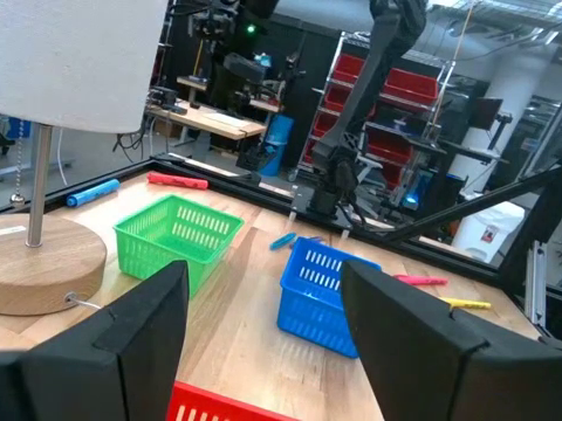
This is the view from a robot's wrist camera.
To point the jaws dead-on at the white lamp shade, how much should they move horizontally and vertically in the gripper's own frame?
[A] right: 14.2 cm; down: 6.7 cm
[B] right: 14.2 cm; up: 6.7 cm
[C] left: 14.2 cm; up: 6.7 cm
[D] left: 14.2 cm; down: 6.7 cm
C
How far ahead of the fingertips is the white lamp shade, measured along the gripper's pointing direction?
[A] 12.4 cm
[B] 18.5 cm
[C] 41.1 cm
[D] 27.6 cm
B
